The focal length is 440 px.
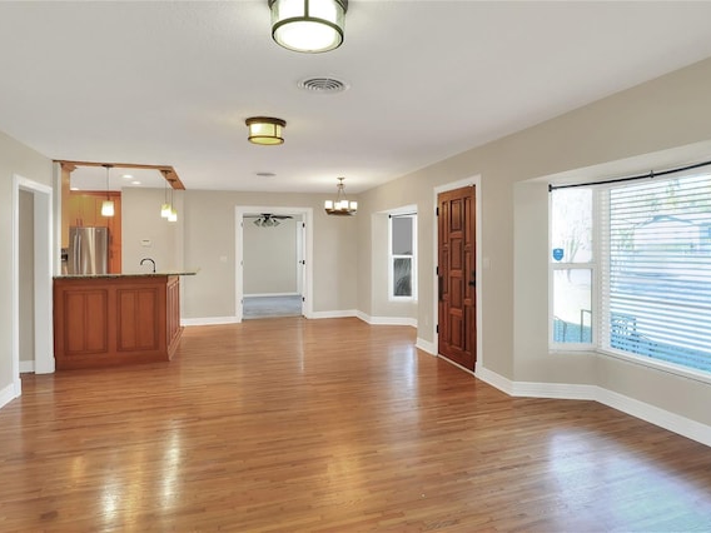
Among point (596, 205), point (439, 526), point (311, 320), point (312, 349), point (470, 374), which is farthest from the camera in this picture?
point (311, 320)

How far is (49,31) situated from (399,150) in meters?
3.35

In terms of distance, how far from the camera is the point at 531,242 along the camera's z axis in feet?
13.9

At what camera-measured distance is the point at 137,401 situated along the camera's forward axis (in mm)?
4175

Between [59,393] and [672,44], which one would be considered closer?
[672,44]

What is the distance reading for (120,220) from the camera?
8.31 metres

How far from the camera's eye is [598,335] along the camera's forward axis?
419 cm

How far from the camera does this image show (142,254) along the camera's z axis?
813 centimetres

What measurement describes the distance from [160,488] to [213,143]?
128 inches

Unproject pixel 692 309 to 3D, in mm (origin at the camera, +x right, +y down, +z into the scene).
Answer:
(2619, 335, 3382)

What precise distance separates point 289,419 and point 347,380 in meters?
1.16

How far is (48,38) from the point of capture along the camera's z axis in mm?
2307

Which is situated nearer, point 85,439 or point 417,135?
point 85,439

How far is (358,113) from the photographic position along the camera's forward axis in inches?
139

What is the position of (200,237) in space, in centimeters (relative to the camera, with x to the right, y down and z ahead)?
(-285, -54, 830)

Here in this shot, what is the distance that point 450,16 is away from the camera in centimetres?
207

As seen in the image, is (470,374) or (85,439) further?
(470,374)

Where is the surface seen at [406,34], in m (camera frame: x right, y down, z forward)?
(0.26, -1.17, 2.24)

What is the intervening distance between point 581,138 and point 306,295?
21.2 feet

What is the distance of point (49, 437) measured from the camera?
11.1 ft

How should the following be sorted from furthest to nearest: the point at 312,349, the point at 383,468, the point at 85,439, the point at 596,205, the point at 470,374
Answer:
the point at 312,349, the point at 470,374, the point at 596,205, the point at 85,439, the point at 383,468

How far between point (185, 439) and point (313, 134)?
2.81m

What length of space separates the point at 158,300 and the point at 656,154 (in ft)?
17.7
